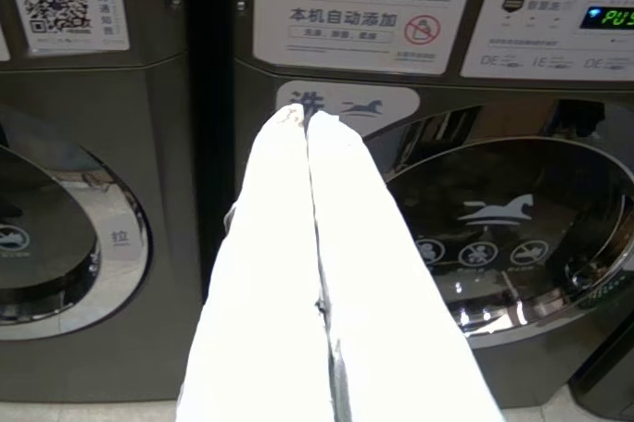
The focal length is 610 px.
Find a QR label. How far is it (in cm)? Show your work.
Position in the image: (69, 1)
Edges: (21, 14), (123, 6)
Apparent size = √((123 - 21)² + (14 - 6)²) = 102 px
Real size ≈ 9.7 cm
Depth = focal length × real size / apparent size = 610 × 9.7 / 102 = 58.0 cm
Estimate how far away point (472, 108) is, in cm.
65.1
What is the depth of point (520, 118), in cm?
66.6
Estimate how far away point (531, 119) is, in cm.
66.7
